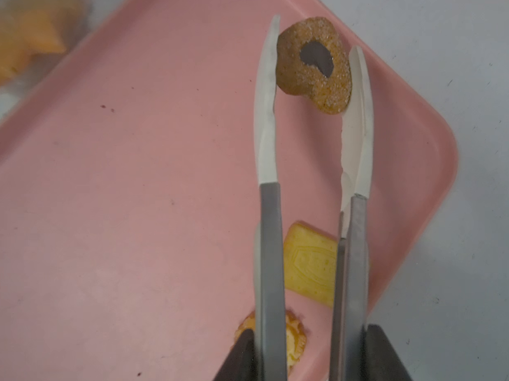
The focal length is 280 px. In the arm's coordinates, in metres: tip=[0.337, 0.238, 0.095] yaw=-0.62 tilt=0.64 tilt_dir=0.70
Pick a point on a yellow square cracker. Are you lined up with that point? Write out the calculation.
Yellow square cracker: at (310, 264)
Spot straight below the gripper: (304, 346)
Gap right in the image ~ 0.018 m
Gap up in the image ~ 0.020 m
Image right, in the arm's axes = (cos(yaw), sin(yaw)) = (cos(-0.62), sin(-0.62)) = (0.814, -0.581)
Image up, in the arm's axes = (-sin(yaw), cos(yaw)) = (0.581, 0.814)
Move = gap right * image right + gap up * image up = 0.018 * (0.814, -0.581) + 0.020 * (0.581, 0.814) = (0.026, 0.006) m
Goal = tip + move = (0.337, 0.238) + (0.026, 0.006) = (0.363, 0.244) m
Length of the move = sqrt(0.026**2 + 0.006**2) = 0.027 m
Lined up (within 0.02 m)? 0.027 >= 0.02, so no
